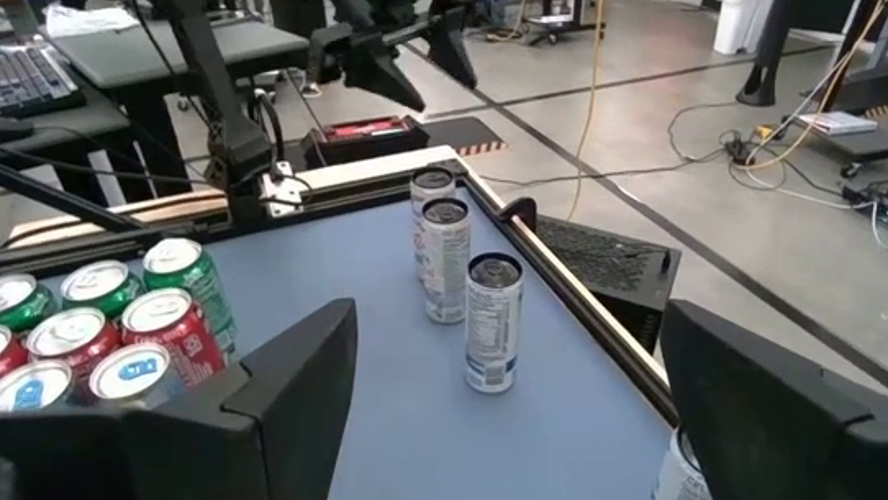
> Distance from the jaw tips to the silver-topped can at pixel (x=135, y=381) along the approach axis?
0.217 m
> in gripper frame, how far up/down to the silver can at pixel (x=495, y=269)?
Down 0.164 m
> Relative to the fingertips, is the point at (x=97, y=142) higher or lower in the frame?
Higher
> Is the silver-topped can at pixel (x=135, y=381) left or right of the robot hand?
Left
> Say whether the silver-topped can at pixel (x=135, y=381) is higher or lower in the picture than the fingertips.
Lower
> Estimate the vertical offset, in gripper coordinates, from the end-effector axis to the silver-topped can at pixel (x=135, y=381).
Down 0.176 m
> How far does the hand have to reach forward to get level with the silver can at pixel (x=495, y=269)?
0.382 m
